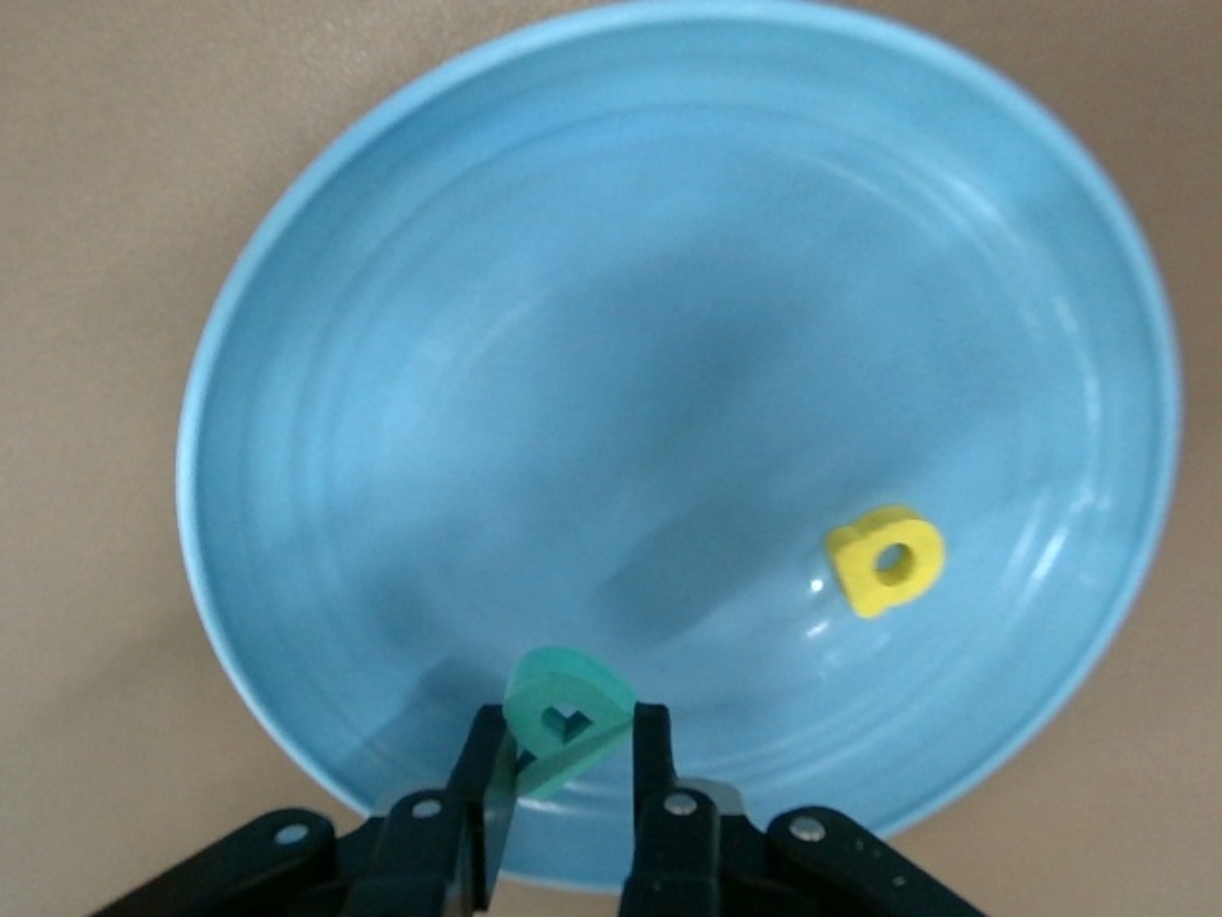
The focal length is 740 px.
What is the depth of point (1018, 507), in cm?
16.8
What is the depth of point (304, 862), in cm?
10.4
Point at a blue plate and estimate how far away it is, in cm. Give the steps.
Location: (669, 287)
Edge pixels: (187, 391), (1177, 431)
Apparent size = sqrt((1177 - 187)**2 + (431 - 391)**2) = 991 px
Real size ~ 18.5 cm
Depth = focal length * real size / apparent size = 740 * 18.5 / 991 = 13.8 cm
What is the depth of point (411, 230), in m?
0.134
